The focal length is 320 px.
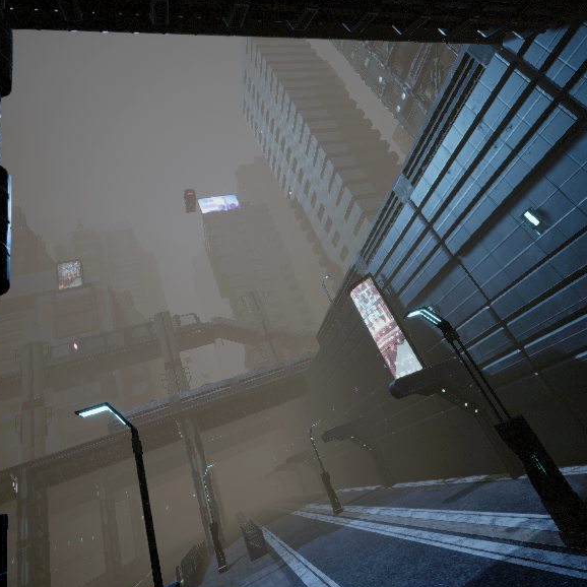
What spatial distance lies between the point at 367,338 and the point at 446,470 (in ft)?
28.0

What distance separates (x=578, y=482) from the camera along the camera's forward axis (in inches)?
367

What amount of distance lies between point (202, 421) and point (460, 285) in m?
27.4

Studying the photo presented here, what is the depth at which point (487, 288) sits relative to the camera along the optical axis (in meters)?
12.6

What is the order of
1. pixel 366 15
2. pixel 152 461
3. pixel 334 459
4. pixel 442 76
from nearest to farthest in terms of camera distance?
pixel 366 15 < pixel 442 76 < pixel 334 459 < pixel 152 461

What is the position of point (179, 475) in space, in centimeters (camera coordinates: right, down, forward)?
(-2089, 3346, 5840)

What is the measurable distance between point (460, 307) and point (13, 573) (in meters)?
63.3

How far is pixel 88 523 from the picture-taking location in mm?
66757

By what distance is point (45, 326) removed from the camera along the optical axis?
193ft

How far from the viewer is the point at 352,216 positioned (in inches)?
1805

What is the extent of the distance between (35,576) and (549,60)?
145 feet

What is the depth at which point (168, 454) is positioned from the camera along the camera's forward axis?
46834 mm

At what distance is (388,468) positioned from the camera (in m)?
22.6

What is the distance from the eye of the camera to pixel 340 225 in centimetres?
4947

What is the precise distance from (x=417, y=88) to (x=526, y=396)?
26859 mm

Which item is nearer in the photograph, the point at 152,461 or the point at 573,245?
the point at 573,245

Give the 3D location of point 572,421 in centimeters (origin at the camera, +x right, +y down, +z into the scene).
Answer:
(933, 431, 1069)

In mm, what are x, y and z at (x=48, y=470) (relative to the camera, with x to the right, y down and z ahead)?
(-21061, 15269, 27462)

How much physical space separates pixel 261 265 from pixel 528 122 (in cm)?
6645

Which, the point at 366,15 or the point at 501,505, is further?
the point at 501,505

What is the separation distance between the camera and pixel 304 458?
38425 millimetres

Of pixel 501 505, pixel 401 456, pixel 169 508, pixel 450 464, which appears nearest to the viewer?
pixel 501 505

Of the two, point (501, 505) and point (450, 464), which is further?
point (450, 464)
